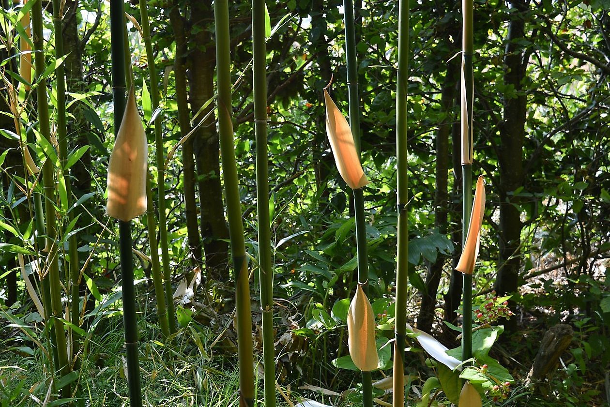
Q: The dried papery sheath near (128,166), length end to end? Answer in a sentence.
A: It measures roughly 0.22 m.
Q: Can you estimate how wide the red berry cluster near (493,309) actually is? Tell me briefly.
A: Close to 0.07 m.
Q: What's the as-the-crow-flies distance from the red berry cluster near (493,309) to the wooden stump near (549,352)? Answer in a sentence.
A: They're about 0.90 m apart.
